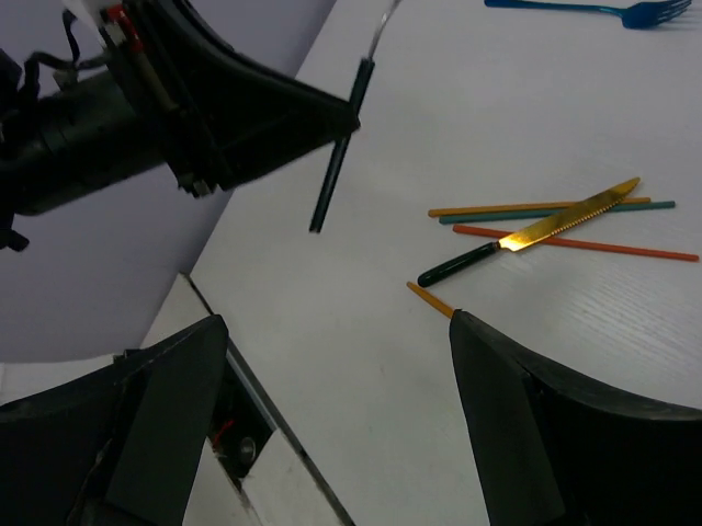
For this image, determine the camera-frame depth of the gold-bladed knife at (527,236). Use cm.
About 35.6 cm

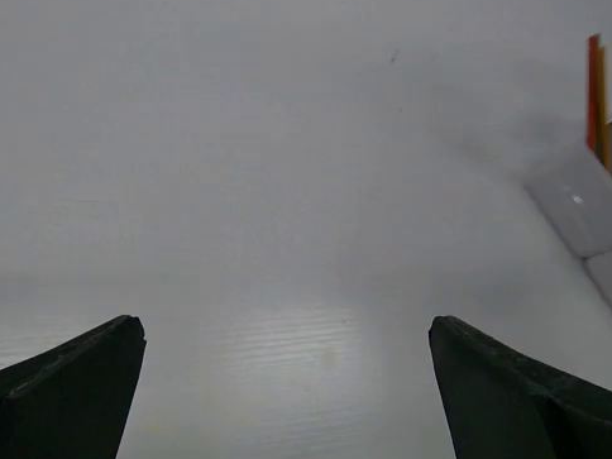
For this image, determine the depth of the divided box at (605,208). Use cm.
About 39.7 cm

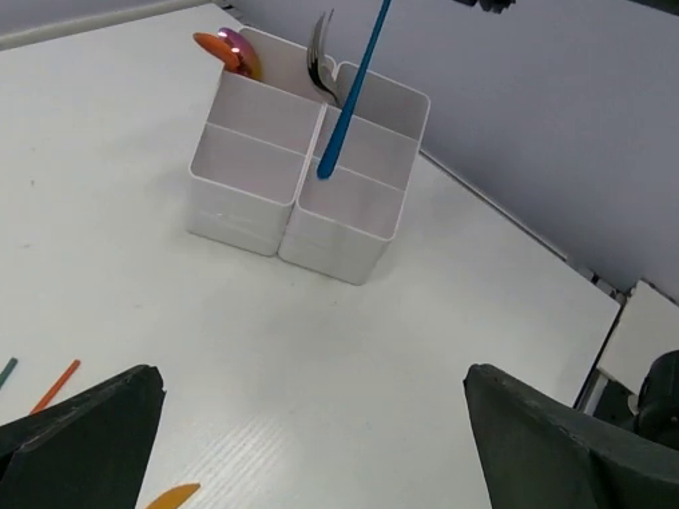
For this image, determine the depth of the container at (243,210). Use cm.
About 45.8 cm

